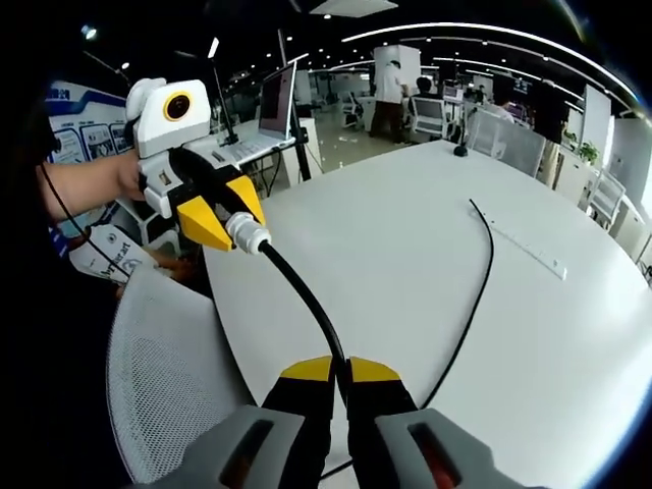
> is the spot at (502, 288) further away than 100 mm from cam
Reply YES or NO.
YES
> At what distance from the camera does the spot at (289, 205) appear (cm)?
Approx. 56.6 cm
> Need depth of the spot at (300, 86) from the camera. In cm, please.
Approx. 415.5 cm
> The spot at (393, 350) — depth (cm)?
Approx. 26.5 cm
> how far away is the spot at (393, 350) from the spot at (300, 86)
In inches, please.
Approx. 232.4 in
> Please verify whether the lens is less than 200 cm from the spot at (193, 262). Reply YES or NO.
YES
